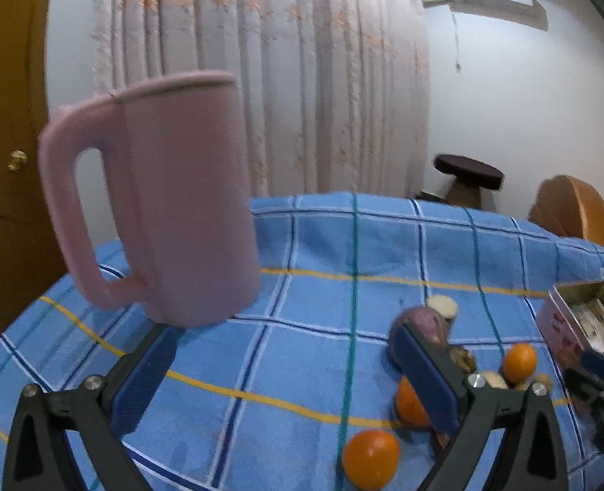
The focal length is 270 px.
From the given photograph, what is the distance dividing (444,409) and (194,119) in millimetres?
205

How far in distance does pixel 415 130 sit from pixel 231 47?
175.4 cm

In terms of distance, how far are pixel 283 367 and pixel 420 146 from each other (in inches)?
94.84

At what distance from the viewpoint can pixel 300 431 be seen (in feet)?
0.467

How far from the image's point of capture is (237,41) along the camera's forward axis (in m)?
0.676

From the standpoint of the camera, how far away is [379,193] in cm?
183.4

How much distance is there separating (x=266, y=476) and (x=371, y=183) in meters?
1.718

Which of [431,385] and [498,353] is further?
[498,353]

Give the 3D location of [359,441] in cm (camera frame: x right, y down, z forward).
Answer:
(3.5, 11.0, 11.6)

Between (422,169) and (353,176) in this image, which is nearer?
(353,176)

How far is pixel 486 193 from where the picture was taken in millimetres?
2006

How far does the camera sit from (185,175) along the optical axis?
0.168m

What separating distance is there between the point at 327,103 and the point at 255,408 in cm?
126.8

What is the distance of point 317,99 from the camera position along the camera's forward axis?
1.102 meters

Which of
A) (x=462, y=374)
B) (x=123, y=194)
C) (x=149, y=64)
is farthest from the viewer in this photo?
(x=149, y=64)

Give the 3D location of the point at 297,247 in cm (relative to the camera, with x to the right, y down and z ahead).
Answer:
(-0.5, 0.2, 31.4)

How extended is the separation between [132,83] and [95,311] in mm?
646

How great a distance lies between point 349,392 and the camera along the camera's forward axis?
16.9cm

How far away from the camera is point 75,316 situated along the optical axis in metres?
0.189

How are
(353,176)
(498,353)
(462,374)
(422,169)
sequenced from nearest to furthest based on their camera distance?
(462,374) < (498,353) < (353,176) < (422,169)

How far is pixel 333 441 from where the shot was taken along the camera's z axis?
0.446ft

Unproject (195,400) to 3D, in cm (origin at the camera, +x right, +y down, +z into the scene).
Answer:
(-7.6, 11.3, 15.6)

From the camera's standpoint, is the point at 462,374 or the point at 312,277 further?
the point at 312,277
